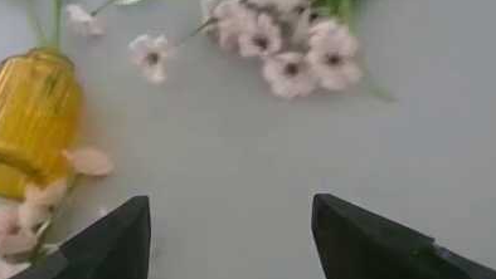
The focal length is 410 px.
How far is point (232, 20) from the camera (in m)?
0.29
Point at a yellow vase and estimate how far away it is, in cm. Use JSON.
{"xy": [15, 136], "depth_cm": 22.5}
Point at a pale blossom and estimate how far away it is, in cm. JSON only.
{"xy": [150, 49], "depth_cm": 26.8}
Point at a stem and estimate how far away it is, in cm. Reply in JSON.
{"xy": [74, 184], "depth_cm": 25.6}
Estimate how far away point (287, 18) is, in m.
0.28
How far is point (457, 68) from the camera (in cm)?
24.8
